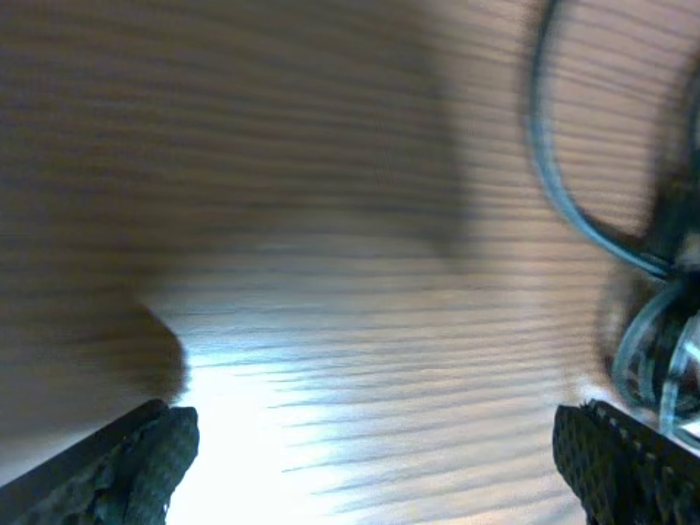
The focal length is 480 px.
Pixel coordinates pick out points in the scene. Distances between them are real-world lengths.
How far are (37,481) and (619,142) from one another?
0.16 metres

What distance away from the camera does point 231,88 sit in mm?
93

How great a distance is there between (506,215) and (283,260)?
0.205 ft

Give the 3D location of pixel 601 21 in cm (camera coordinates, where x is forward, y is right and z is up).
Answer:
(12.4, 6.9, 6.6)

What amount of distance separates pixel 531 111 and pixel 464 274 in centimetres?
4.7

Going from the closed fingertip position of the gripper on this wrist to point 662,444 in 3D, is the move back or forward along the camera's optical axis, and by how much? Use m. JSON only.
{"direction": "back", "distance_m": 0.027}

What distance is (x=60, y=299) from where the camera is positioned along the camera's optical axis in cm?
9.0

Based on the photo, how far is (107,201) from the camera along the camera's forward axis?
0.09m

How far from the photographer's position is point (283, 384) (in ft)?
0.37

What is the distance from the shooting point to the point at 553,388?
15.3 centimetres

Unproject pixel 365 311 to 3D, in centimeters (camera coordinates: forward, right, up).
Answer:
(11.7, 0.4, -1.2)

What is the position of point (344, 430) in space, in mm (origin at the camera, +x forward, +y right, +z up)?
(123, -1, -44)

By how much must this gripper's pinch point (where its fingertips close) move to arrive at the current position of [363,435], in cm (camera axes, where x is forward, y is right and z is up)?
(3.1, -0.1, -1.2)

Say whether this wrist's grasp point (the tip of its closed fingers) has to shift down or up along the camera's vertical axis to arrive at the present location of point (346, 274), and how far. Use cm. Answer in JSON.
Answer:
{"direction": "up", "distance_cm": 3.1}

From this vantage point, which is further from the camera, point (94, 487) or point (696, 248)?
point (696, 248)

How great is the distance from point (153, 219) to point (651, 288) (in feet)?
0.53

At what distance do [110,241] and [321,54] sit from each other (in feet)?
0.18

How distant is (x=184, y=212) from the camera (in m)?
0.10

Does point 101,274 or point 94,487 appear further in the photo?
point 101,274

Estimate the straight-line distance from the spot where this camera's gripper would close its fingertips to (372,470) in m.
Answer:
0.04

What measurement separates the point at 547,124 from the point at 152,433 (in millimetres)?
119

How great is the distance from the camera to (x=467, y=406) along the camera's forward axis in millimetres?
139

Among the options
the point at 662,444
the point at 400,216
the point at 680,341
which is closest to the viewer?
the point at 662,444

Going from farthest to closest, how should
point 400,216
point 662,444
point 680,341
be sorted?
point 680,341, point 400,216, point 662,444

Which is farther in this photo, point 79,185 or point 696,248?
point 696,248

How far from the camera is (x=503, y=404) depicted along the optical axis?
0.475ft

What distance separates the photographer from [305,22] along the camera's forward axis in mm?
95
